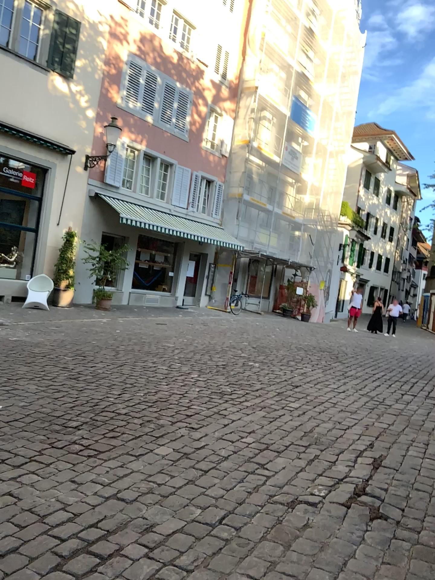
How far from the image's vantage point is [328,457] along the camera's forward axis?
3.69 meters

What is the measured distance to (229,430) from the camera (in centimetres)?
418

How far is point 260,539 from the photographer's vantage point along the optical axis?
94.7 inches

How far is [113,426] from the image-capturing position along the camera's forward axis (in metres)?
4.01

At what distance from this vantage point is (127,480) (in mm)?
2977

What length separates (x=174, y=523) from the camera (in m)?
2.50

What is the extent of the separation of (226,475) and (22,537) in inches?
52.3

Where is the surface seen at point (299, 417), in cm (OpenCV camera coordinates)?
(82, 133, 484)

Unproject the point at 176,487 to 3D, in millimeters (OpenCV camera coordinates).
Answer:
(-242, 1234, 2936)

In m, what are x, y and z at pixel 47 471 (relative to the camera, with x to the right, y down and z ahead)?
(-1.05, 1.17, 3.02)

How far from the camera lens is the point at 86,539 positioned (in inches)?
90.3

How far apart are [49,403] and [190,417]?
51.4 inches

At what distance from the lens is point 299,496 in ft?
9.64

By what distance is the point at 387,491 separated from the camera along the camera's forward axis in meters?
3.11
